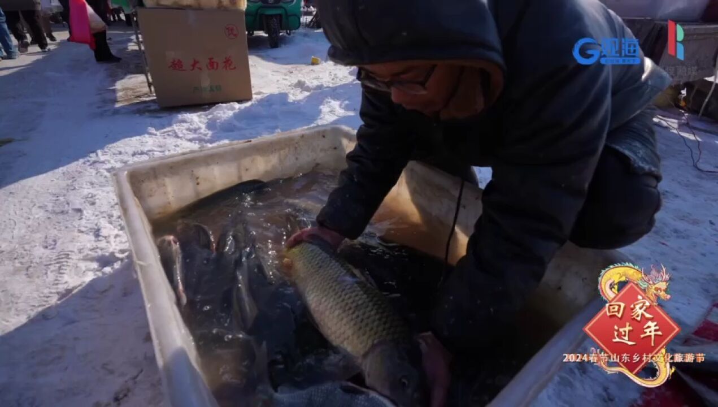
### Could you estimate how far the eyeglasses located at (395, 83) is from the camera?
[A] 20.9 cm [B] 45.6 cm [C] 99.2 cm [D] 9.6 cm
[C]

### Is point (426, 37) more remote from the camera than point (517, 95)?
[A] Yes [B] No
[B]

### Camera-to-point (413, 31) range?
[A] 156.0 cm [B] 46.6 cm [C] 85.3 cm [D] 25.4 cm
[C]

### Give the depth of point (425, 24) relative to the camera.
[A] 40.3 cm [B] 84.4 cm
[B]

